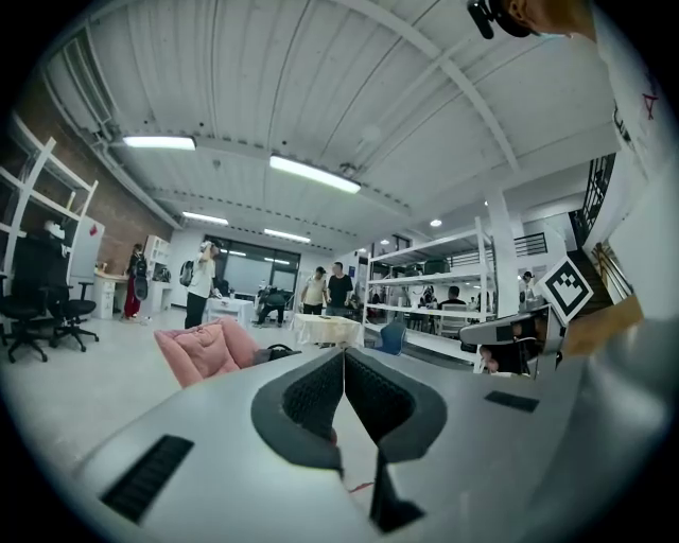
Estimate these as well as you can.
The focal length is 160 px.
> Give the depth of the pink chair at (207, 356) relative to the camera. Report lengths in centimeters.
53.4 cm
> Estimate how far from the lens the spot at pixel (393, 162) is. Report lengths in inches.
73.9 in
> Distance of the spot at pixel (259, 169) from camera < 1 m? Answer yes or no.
No
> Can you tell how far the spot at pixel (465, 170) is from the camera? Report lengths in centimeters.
167.2 cm
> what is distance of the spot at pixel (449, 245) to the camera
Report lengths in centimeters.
182.6 cm
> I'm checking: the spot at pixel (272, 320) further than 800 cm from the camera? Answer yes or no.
No
